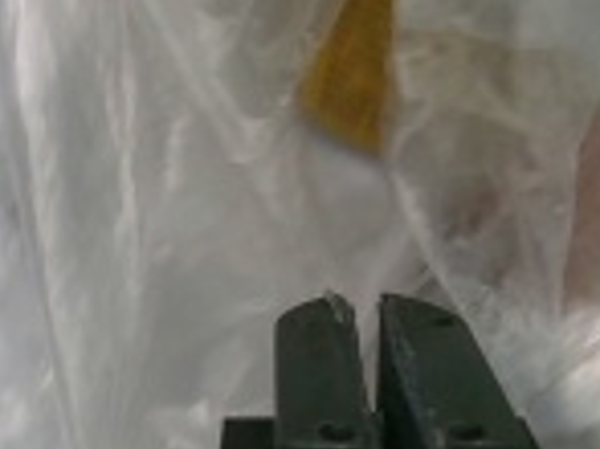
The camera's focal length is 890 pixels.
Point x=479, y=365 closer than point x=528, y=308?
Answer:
yes
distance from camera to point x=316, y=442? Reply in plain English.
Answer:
About 7.9 cm.
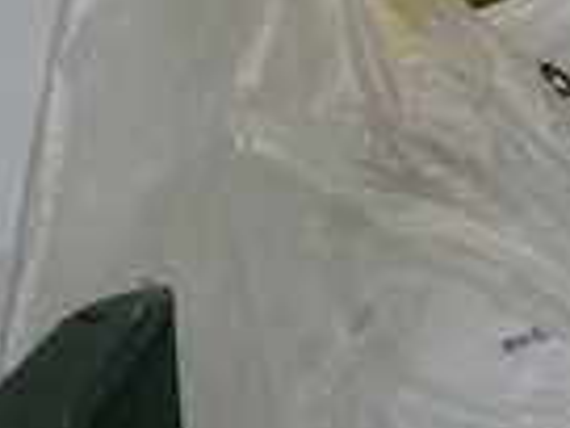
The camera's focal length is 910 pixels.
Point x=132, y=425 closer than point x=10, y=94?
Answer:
yes
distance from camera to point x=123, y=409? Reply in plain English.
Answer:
About 8.2 cm.
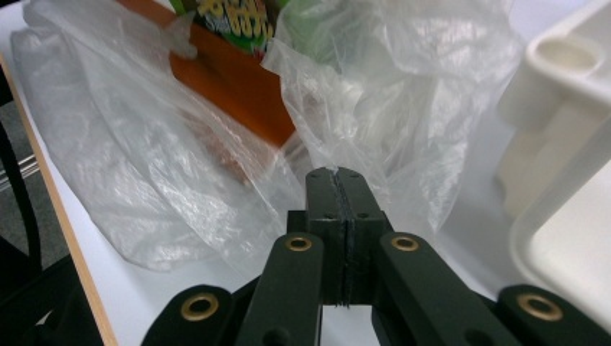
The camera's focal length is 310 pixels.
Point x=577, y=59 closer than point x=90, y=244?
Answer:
yes
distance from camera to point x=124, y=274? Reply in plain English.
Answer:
About 15.3 cm.
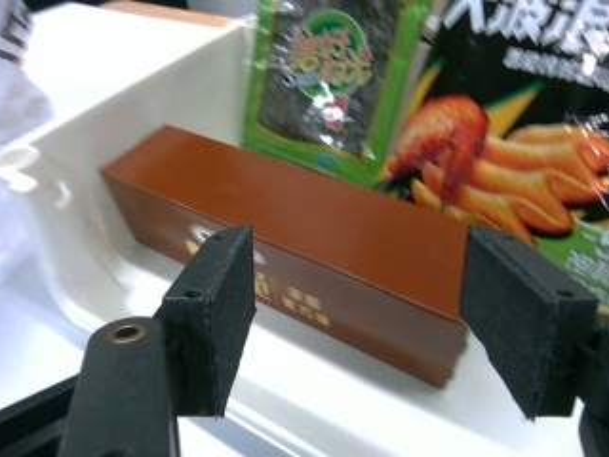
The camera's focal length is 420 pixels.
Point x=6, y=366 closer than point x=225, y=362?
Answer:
no
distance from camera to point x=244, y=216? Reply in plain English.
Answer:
About 17.9 cm.
